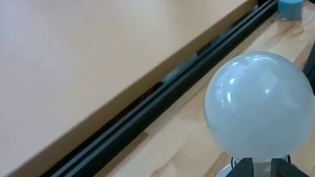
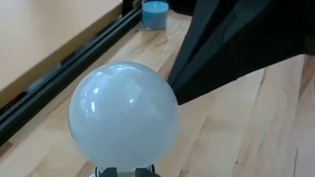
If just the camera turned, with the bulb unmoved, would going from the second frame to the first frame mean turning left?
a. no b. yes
b

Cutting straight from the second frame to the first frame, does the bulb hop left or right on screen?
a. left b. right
b

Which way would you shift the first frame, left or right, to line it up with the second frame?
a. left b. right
a

